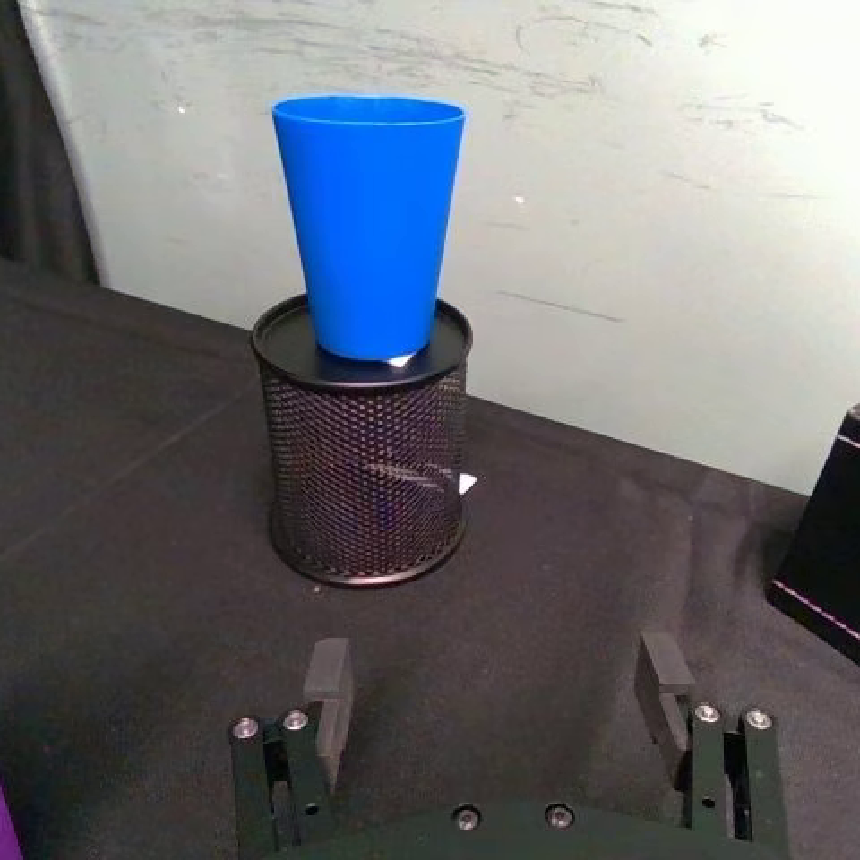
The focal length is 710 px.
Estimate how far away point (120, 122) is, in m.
0.816
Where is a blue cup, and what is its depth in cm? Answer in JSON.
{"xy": [368, 219], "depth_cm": 21.9}
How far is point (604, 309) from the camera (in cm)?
63.6
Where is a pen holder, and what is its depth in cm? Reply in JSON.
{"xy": [368, 457], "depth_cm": 25.3}
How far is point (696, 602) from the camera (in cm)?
29.1
